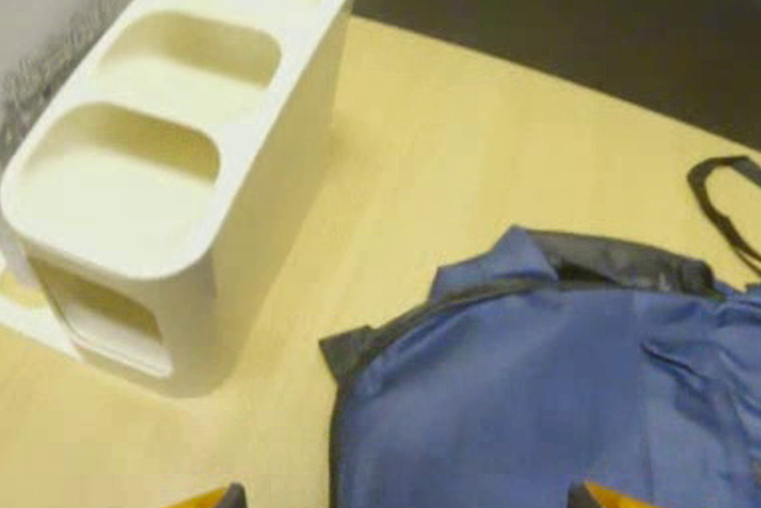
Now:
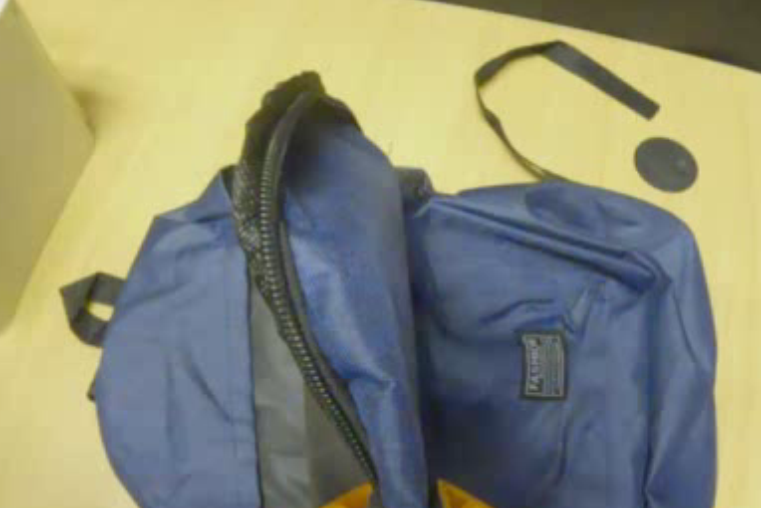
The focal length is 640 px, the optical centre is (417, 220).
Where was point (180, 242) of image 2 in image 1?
[475, 296]
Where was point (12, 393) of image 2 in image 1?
[233, 474]
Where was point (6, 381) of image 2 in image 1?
[221, 458]
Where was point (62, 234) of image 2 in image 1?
[287, 288]
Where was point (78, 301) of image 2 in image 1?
[345, 360]
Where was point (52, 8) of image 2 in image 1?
hidden
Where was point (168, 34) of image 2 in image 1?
[377, 83]
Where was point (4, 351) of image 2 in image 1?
[215, 418]
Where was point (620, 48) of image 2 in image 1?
out of view
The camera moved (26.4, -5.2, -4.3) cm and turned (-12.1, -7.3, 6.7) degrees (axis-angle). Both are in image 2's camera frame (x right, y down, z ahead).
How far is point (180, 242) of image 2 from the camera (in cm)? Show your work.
In image 1: (475, 296)
Lens distortion: too large to triangulate
Estimated depth ≈ 42.8 cm
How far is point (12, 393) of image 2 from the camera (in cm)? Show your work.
In image 1: (233, 474)
Lens distortion: too large to triangulate
Estimated depth ≈ 40.1 cm
